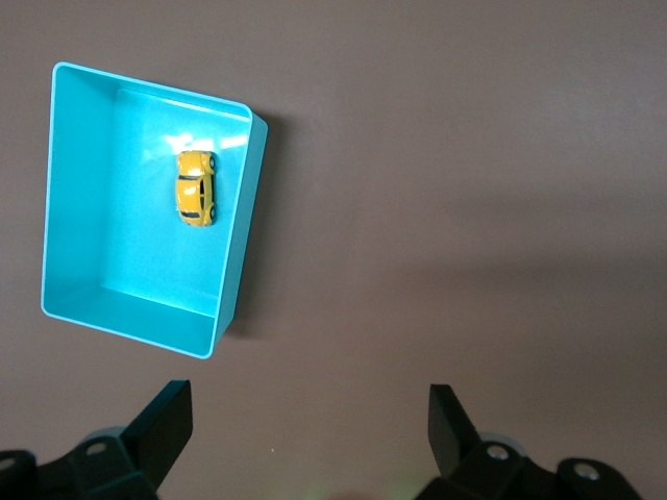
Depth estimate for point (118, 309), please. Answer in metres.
Roughly 0.578m.
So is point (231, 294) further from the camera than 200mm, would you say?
Yes.
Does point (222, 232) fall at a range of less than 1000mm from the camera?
Yes.
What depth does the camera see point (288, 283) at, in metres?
The camera is 0.593m from point (288, 283).
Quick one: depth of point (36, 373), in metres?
0.677m from the camera.
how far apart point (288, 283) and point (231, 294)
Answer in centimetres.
approx 8.2cm
